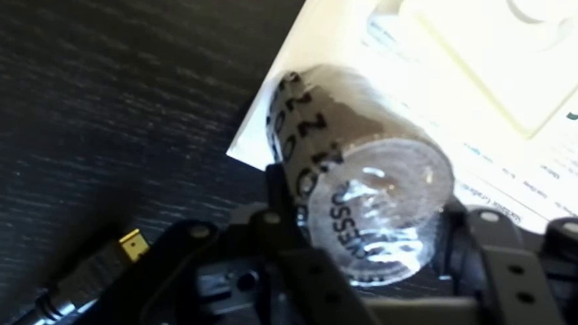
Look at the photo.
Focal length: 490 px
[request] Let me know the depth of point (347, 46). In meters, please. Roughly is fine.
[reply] 0.21 meters, roughly.
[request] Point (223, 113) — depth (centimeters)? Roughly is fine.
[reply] Looks like 20 centimeters.
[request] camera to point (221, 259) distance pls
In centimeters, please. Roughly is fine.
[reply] That's 12 centimeters.
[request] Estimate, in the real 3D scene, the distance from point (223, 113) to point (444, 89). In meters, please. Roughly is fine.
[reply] I'd say 0.11 meters.
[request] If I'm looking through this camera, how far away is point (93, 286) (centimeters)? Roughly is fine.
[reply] Maybe 19 centimeters.
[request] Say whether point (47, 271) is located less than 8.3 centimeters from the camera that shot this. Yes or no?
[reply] No.
